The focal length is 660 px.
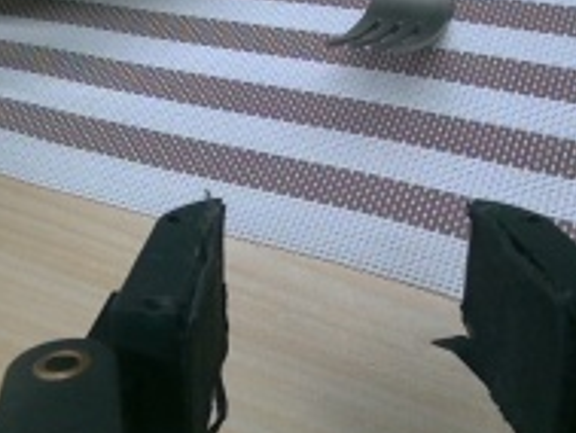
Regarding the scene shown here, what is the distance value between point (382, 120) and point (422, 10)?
0.04 meters

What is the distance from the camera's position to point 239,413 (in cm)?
14.3

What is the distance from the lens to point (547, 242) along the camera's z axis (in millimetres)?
84

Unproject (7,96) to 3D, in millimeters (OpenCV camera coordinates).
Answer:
(-89, -39, 210)

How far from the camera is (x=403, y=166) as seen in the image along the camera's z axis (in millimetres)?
166

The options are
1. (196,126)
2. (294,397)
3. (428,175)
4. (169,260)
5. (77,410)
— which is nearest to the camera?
(77,410)

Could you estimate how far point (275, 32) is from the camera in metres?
0.20

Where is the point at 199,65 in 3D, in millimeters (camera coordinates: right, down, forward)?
(-27, -46, 199)

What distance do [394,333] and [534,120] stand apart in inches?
2.61

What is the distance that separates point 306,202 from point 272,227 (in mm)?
10

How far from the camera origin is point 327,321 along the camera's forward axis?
14.9 cm

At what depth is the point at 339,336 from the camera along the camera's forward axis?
147 mm

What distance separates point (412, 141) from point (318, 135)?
0.082 feet

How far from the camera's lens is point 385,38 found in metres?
0.18

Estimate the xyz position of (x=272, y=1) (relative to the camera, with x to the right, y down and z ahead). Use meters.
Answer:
(-0.005, -0.068, 0.208)

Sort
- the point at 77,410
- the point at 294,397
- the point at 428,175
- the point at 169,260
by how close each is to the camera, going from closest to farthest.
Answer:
the point at 77,410
the point at 169,260
the point at 294,397
the point at 428,175

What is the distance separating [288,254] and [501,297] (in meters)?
0.08

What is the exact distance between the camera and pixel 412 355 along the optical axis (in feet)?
0.47

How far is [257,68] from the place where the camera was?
7.63 inches

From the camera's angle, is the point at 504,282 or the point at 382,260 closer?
the point at 504,282

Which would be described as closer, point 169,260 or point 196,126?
point 169,260

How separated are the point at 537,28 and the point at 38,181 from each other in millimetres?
146

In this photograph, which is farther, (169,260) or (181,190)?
(181,190)
